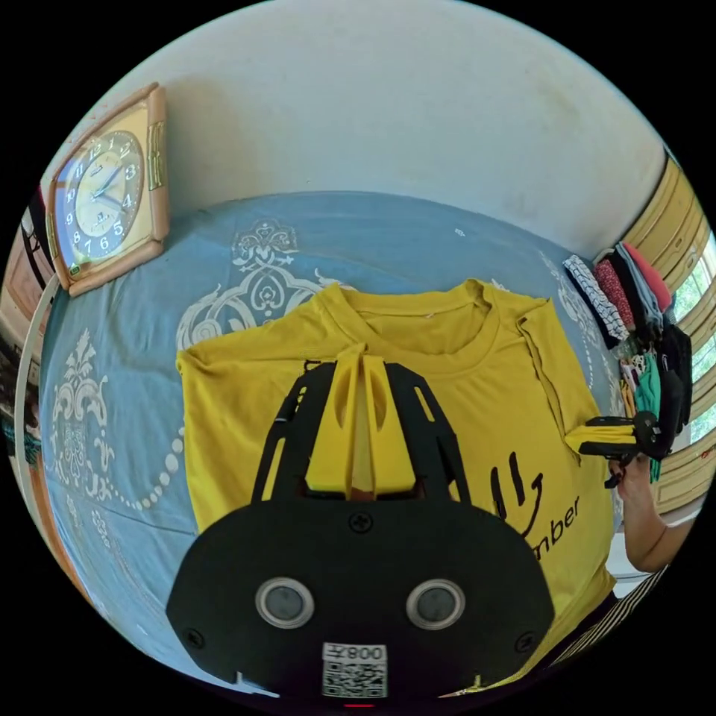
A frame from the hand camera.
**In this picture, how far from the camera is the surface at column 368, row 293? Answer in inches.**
about 12.7 inches

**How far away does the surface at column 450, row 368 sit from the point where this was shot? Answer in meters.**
about 0.296 meters

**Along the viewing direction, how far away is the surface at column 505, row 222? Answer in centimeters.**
about 57.3 centimeters

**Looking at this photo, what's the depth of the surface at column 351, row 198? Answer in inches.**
about 16.8 inches

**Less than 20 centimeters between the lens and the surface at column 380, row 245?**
no

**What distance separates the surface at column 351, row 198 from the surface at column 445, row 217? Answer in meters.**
about 0.261 meters

